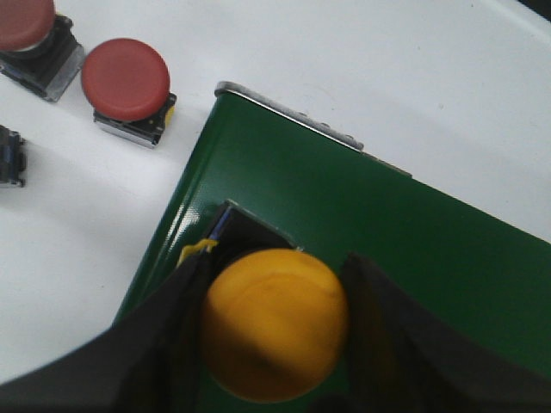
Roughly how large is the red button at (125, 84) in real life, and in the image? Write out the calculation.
Actual size ~ 3.7 cm
Edge pixels: (125, 39), (125, 120)
Apparent size = 120 - 39 = 81 px
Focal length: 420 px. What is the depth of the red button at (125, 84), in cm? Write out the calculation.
Distance = focal length * actual size / apparent size = 420 * 3.7 / 81 = 19.2 cm
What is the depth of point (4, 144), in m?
0.22
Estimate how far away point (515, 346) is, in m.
0.23
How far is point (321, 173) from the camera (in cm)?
21.6
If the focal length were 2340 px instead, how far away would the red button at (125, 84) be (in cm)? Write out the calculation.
Distance = focal length * actual size / apparent size = 2340 * 3.7 / 81 = 106.9 cm
